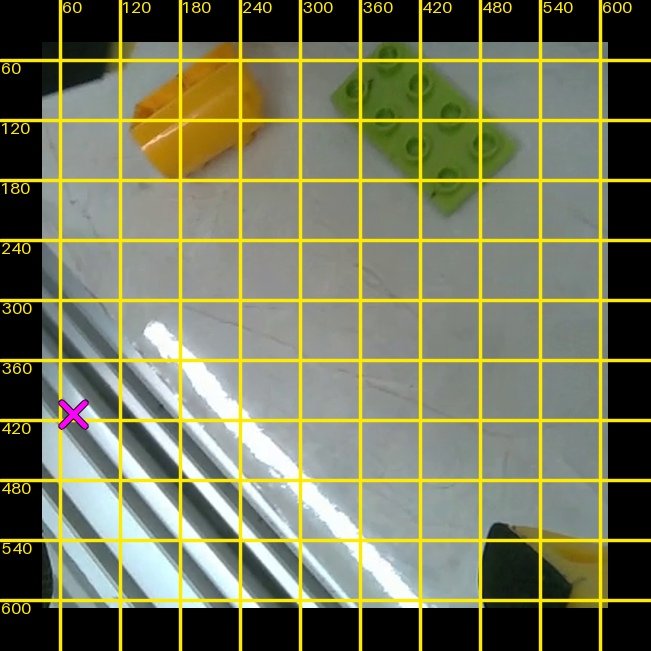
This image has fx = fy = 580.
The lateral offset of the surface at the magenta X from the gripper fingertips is 8.6 cm to the left.
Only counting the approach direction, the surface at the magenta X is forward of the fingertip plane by 15.4 cm.
